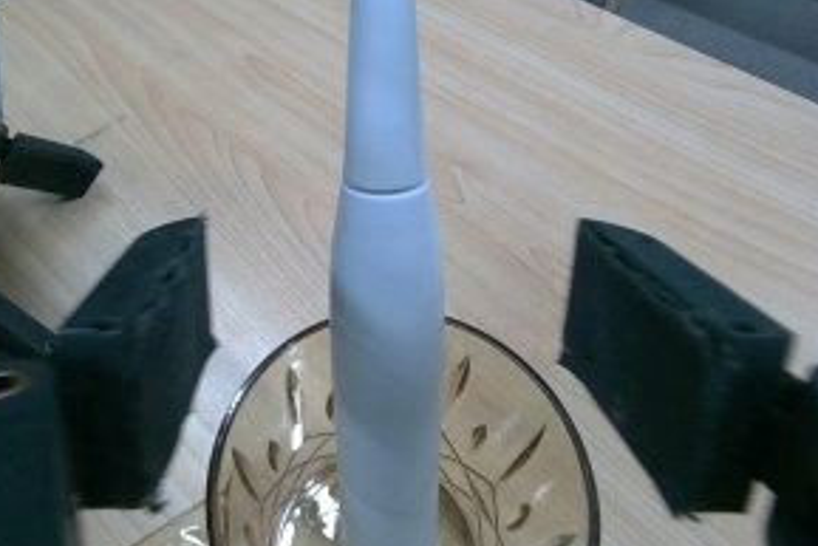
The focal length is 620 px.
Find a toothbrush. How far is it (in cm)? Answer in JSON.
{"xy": [389, 278], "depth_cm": 8.6}
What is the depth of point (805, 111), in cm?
32.9
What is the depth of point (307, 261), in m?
0.277
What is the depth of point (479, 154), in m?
0.312
